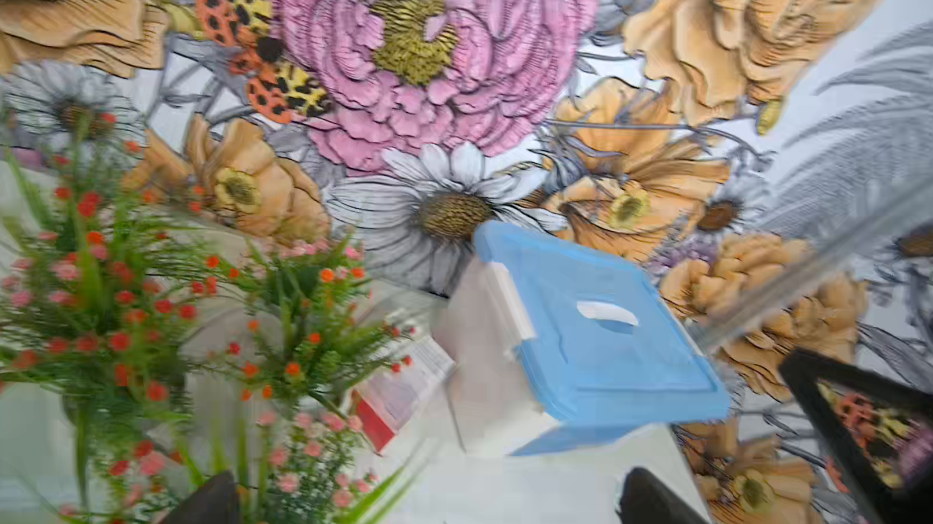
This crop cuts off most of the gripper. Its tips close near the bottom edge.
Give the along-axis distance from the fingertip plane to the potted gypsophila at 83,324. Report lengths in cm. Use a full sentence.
The forward offset of the potted gypsophila at 83,324 from the gripper's fingertips along the gripper's pointing direction is 13.1 centimeters.

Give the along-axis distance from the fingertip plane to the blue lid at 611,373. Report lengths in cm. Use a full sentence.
The forward offset of the blue lid at 611,373 from the gripper's fingertips along the gripper's pointing direction is 25.2 centimeters.

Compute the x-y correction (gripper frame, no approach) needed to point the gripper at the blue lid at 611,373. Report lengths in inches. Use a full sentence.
The in-plane displacement from the gripper axis to the blue lid at 611,373 amounts to 7.1 inches right and 7.0 inches down.

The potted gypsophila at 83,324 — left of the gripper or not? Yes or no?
yes

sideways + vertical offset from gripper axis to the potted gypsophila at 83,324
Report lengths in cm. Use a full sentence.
To line the gripper up with the potted gypsophila at 83,324 in its own frame, it should move 20.9 centimeters left and 4.2 centimeters down.

